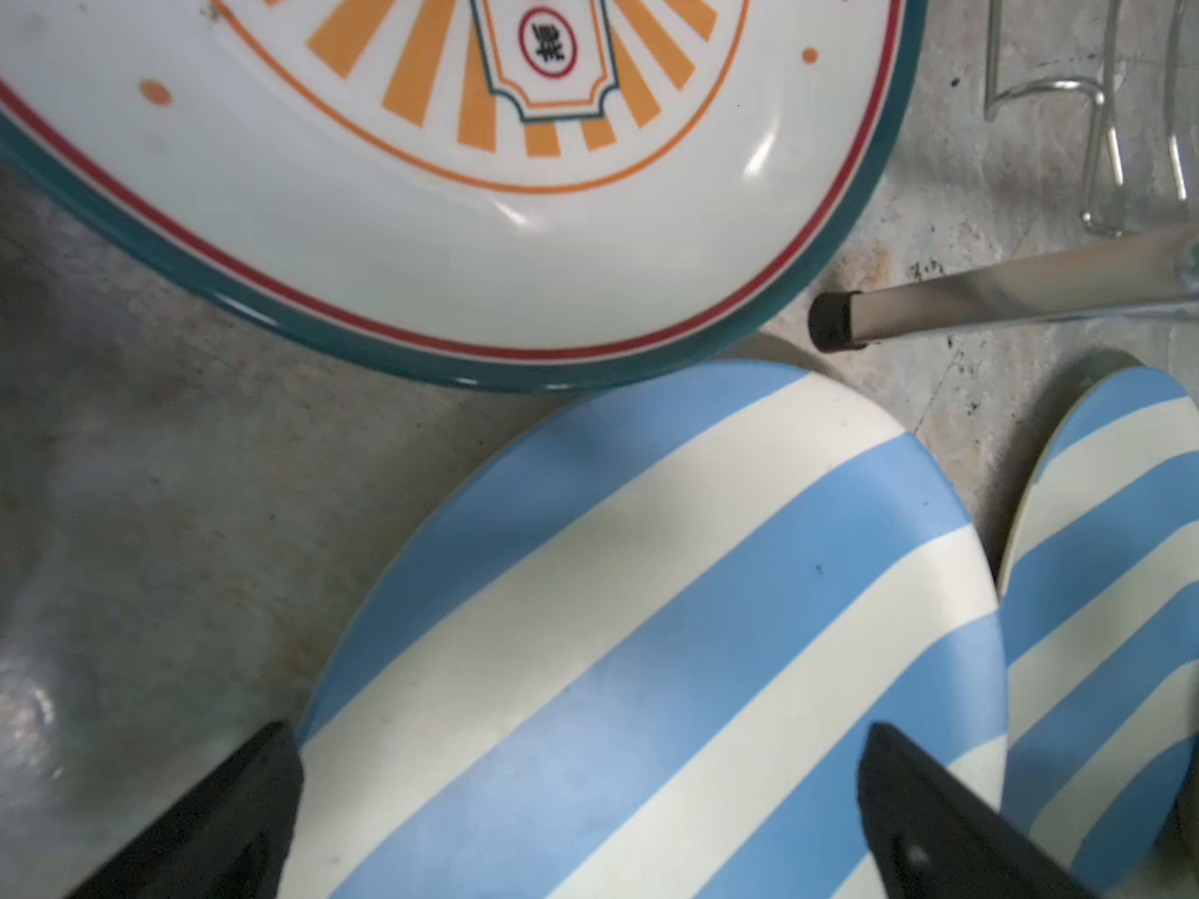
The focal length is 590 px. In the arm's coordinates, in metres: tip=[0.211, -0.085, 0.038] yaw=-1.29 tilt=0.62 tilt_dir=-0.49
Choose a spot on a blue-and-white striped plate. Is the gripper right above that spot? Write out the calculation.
Blue-and-white striped plate: pixel (702, 586)
Spot straight below the gripper: (509, 675)
Gap right in the picture ~ 0.050 m
Gap up in the picture ~ 0.010 m
Picture right, in the arm's axes = (cos(yaw), sin(yaw)) = (cos(-1.29), sin(-1.29)) = (0.277, -0.961)
Picture up, in the arm's axes = (-sin(yaw), cos(yaw)) = (0.961, 0.277)
Move = gap right * picture right + gap up * picture up = 0.050 * (0.277, -0.961) + 0.010 * (0.961, 0.277) = (0.023, -0.045) m
New position = tip + move = (0.211, -0.085) + (0.023, -0.045) = (0.234, -0.130) m
Length of the move = sqrt(0.023**2 + (-0.045)**2) = 0.051 m
Lined up (within 0.02 m)? 0.051 >= 0.02, so no
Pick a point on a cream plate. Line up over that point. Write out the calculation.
Cream plate: pixel (493, 126)
Spot straight below the gripper: (509, 675)
Gap right in the picture ~ -0.003 m
Gap up in the picture ~ 0.102 m
Picture right, in the arm's axes = (cos(yaw), sin(yaw)) = (cos(-1.29), sin(-1.29)) = (0.277, -0.961)
Picture up, in the arm's axes = (-sin(yaw), cos(yaw)) = (0.961, 0.277)
Move = gap right * picture right + gap up * picture up = -0.003 * (0.277, -0.961) + 0.102 * (0.961, 0.277) = (0.097, 0.031) m
New position = tip + move = (0.211, -0.085) + (0.097, 0.031) = (0.308, -0.054) m
Length of the move = sqrt(0.097**2 + 0.031**2) = 0.102 m
Already lined up (within 0.02 m)? 0.102 >= 0.02, so no
